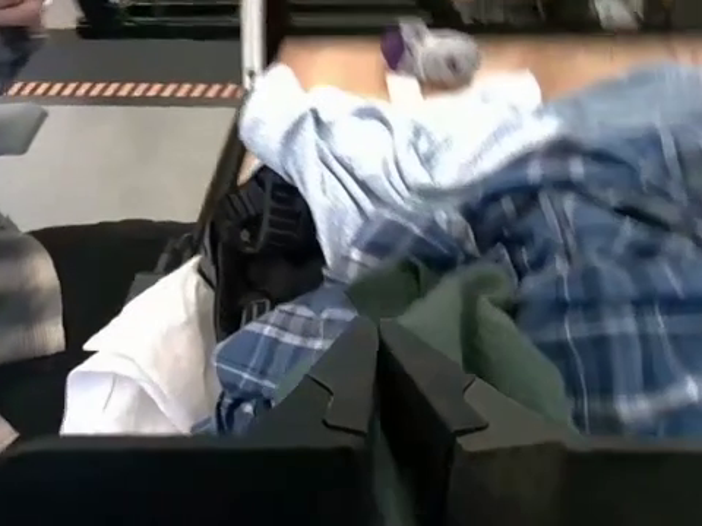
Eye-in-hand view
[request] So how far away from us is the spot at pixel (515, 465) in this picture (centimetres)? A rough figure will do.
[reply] approx. 5 centimetres
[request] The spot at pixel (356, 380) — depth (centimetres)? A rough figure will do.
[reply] approx. 7 centimetres
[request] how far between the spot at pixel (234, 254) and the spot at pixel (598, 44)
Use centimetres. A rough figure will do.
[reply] approx. 52 centimetres
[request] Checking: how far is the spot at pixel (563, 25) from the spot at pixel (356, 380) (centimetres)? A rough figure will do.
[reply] approx. 65 centimetres
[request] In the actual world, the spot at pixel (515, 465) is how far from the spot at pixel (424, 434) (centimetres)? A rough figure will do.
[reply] approx. 3 centimetres
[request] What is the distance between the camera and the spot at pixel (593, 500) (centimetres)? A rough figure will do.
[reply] approx. 4 centimetres
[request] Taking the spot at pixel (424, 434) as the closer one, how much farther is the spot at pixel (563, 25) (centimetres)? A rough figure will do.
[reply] approx. 51 centimetres
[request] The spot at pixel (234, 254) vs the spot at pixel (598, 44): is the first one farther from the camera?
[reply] nope
